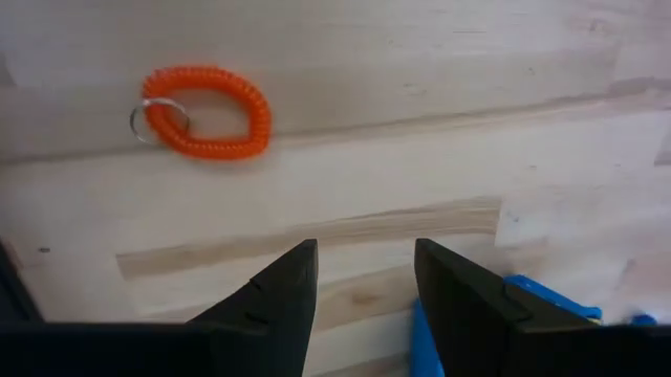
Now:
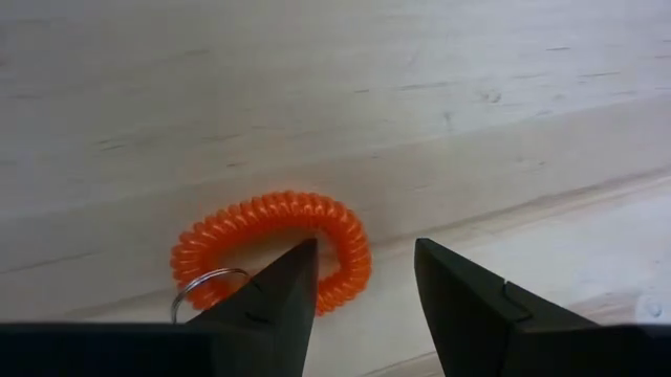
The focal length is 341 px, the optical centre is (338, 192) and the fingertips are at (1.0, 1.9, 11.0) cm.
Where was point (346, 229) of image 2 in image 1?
[258, 110]
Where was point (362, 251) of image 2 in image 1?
[265, 129]
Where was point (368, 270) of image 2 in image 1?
[266, 142]
